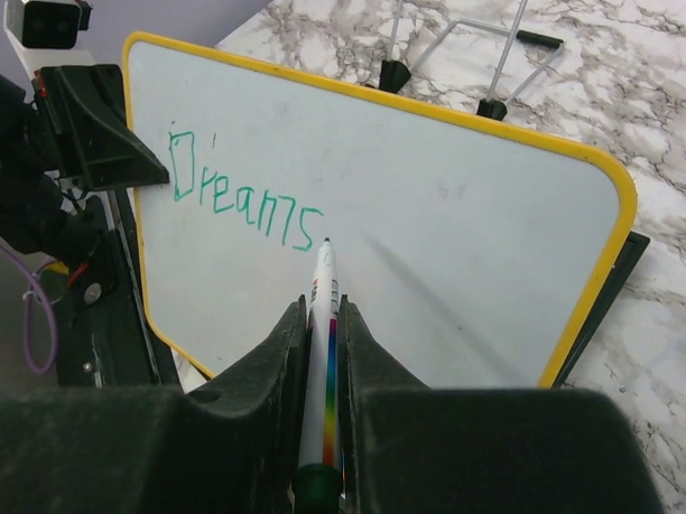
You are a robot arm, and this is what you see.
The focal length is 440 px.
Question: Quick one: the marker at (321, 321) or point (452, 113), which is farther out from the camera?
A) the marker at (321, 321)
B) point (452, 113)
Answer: B

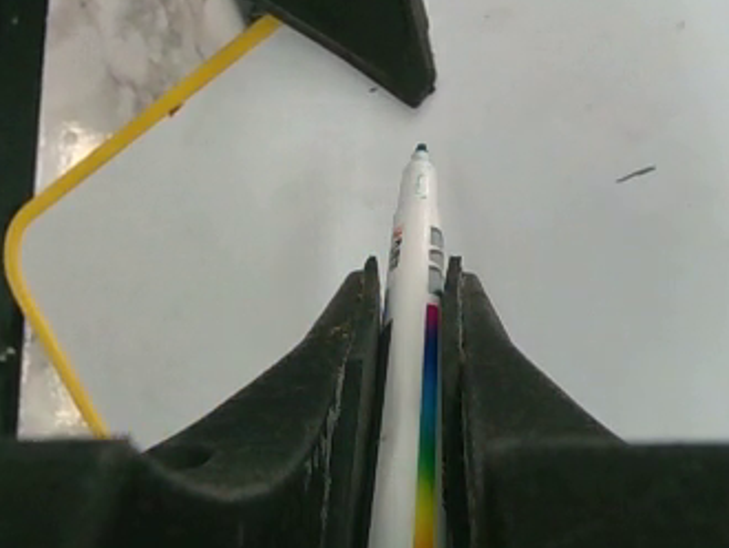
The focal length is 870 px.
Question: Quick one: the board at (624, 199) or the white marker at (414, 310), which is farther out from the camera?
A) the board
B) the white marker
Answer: A

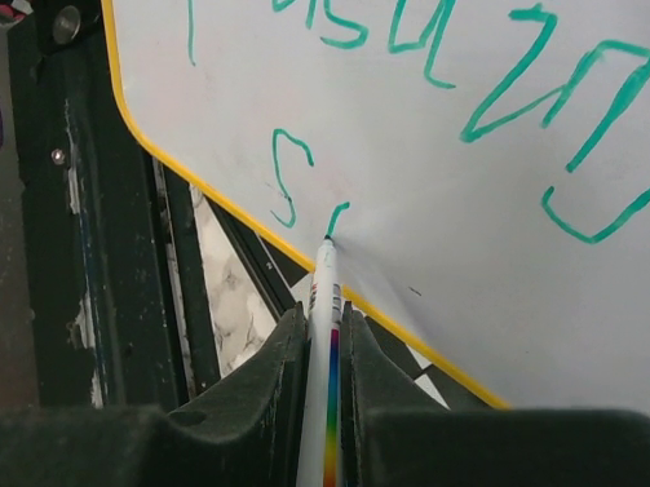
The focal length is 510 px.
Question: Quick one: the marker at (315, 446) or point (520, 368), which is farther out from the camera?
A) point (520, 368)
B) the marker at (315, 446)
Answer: A

